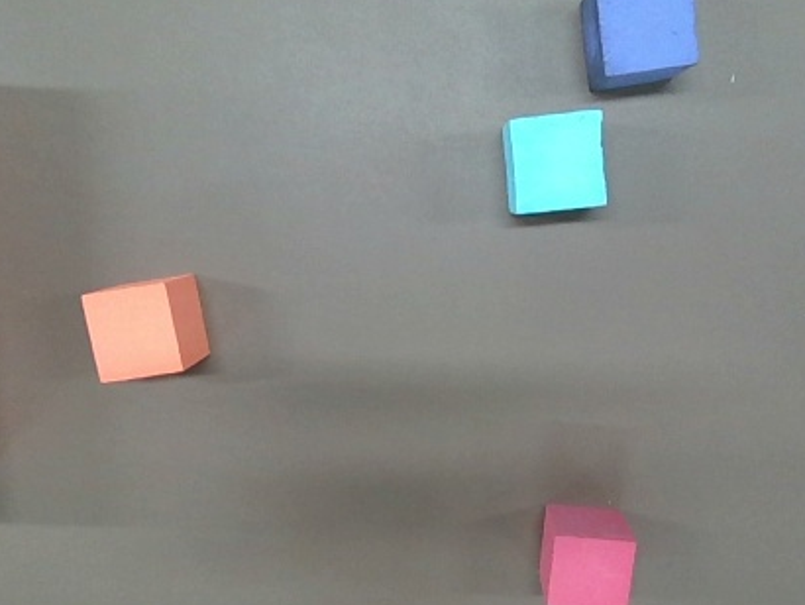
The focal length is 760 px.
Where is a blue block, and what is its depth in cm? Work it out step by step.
Position in the image: (637, 14)
Edge pixels: (583, 38), (693, 19)
Span in the image = sqrt((693 - 583)**2 + (38 - 19)**2) = 112 px
Actual span ~ 7.0 cm
Distance from the camera = focal length * actual span / span in the image = 760 * 7.0 / 112 = 47.5 cm
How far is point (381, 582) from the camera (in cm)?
60.7
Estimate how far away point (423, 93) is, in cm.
53.4
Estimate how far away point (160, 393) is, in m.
0.58
